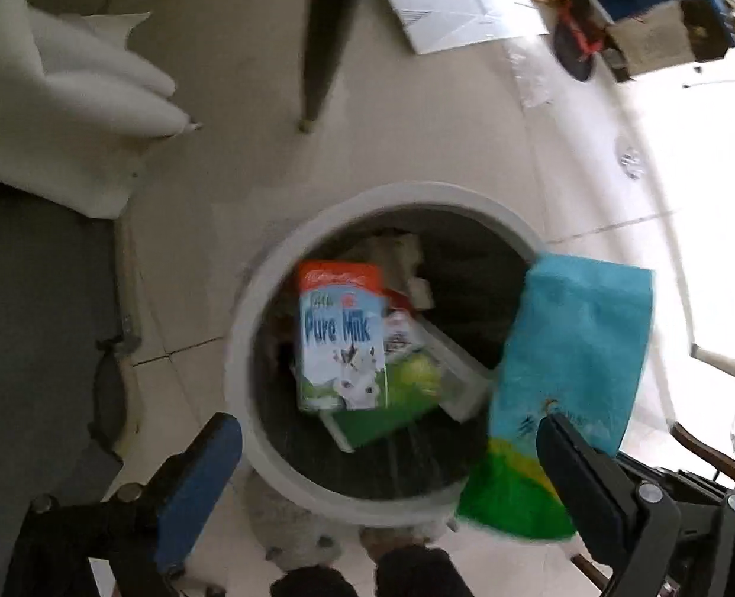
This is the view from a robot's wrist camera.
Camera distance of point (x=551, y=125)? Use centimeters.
50.0

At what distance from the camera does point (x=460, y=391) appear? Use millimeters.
306

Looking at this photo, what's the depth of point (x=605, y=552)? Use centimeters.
5.8

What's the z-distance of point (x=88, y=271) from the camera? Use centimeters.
33.6

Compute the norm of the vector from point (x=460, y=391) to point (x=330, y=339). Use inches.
5.6

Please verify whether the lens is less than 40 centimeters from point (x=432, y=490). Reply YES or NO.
YES

